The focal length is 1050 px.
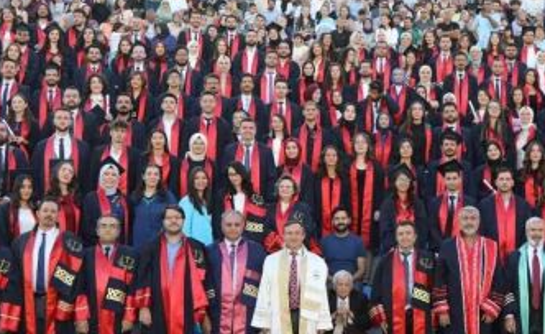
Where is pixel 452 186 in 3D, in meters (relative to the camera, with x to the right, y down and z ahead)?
(1.58, 0.18, 9.15)

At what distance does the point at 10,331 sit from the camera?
8014 millimetres

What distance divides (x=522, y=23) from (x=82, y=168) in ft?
25.6

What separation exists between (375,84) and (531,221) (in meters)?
3.61

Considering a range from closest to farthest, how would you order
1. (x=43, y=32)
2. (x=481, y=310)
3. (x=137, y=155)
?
(x=481, y=310) < (x=137, y=155) < (x=43, y=32)

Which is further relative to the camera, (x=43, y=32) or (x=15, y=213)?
(x=43, y=32)

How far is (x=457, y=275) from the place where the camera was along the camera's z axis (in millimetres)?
8290

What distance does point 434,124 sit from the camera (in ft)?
36.1

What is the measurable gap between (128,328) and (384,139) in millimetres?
3574

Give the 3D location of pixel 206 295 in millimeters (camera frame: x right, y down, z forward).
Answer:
(-504, 983, 8186)

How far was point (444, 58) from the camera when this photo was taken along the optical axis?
42.1 feet

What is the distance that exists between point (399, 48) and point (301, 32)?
6.76 feet

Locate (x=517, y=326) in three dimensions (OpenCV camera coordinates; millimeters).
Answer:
(1975, 1289, 8323)

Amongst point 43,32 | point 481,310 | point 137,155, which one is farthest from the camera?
point 43,32

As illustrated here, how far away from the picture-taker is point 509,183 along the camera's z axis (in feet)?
29.1

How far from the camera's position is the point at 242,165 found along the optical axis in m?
9.34

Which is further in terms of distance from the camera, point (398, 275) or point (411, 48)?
point (411, 48)

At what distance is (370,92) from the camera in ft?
37.5

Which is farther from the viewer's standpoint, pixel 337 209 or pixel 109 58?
pixel 109 58

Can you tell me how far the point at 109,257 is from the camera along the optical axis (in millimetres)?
8150

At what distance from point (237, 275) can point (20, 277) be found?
1610mm

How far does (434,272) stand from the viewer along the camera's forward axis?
836cm

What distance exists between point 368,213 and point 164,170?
1905 mm
